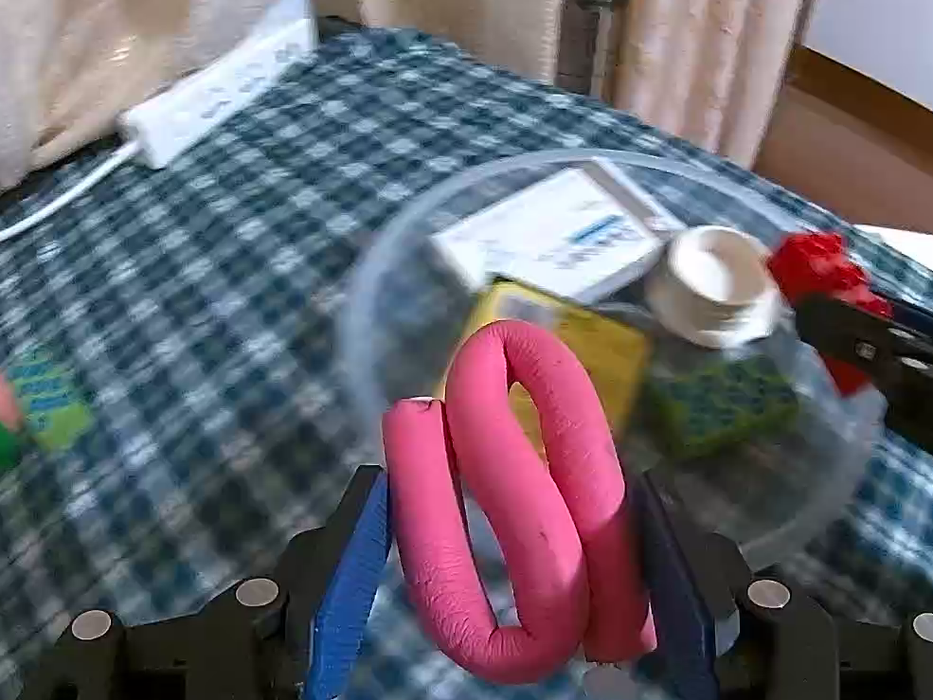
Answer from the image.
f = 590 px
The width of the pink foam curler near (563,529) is 4 centimeters.
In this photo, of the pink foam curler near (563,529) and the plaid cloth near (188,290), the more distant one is the plaid cloth.
